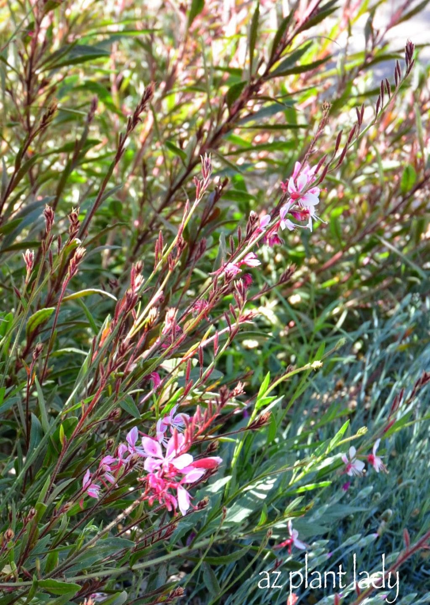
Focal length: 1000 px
> Tell me the distance from the viewpoint to the pink flower at pixel (300, 195). Use centimetres.
About 51.7 cm
> Tell me the distance from the viewpoint to the clump of pink blossoms at pixel (155, 464). Use centimetres.
About 45.5 cm
> Tell me the distance from the viewpoint to the green leaf at pixel (79, 56). Use centimetres.
About 77.4 cm
> Tell me the distance from the viewpoint to the surface at (234, 94). Use centimetres.
About 72.4 cm
> Tell me the distance from the viewpoint to the surface at (138, 241). Use centimetres.
About 76.6 cm
> Tell me the distance from the viewpoint to the surface at (380, 266). Use centimetres.
About 100.0 cm
